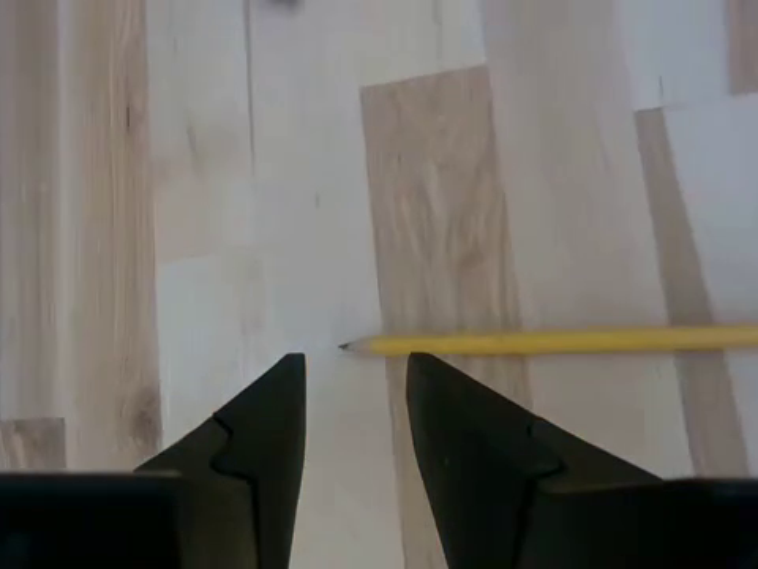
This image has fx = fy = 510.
Looking at this frame, how far are the fingertips from the yellow pencil located at (578, 339)?

I estimate 9.2 centimetres.

